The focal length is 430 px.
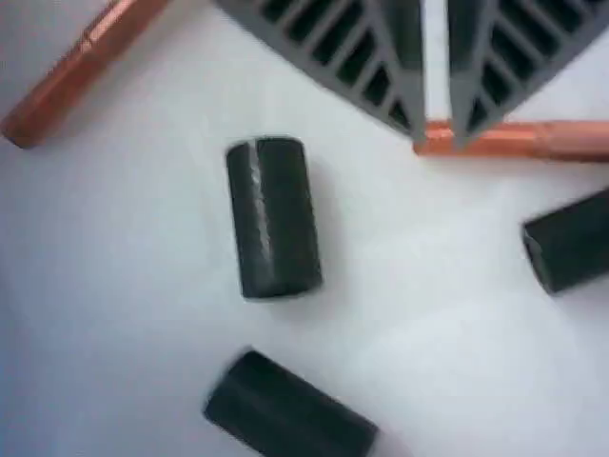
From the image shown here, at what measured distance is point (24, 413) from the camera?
23.6cm

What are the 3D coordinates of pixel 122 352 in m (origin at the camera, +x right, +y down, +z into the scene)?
(-0.098, 0.067, 0.233)

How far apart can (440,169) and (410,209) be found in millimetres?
25

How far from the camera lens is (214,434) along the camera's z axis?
0.772 feet

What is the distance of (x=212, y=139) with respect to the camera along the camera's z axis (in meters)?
0.222

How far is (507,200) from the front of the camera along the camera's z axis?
0.224 m

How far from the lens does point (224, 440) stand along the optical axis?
9.27 inches

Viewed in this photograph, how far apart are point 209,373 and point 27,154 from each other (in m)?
0.149

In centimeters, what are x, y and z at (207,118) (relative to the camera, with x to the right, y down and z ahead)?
(-4.9, -5.6, 22.1)

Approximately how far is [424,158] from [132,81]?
0.154 metres

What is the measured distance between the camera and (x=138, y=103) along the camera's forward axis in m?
0.220

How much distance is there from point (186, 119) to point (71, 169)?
0.065 metres

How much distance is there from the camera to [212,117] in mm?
221

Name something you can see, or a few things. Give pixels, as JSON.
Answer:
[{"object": "copper bolt", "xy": [519, 140]}]

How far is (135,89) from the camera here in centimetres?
22.0
